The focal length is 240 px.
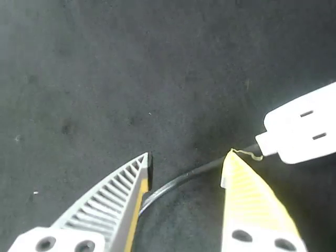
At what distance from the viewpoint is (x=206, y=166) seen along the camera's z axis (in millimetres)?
165

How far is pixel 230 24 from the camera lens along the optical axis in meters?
0.172

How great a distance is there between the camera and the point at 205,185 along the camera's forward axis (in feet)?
0.537

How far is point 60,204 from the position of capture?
0.224m

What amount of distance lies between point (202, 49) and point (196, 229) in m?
0.130

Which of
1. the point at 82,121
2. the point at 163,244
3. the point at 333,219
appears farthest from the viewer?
the point at 82,121

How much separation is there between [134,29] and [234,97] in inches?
4.47

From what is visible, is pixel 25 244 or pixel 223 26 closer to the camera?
pixel 25 244

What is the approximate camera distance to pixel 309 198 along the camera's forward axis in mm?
135

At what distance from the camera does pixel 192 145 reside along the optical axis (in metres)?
0.172

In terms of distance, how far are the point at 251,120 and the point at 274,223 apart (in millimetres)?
84

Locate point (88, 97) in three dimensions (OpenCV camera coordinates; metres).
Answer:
(-0.076, -0.029, 0.228)

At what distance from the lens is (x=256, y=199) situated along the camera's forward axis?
0.314ft

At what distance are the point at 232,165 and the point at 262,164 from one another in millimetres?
38

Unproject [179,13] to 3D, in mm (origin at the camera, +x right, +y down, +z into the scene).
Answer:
(10, -93, 195)

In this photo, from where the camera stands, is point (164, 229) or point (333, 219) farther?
point (164, 229)

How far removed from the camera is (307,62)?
145mm
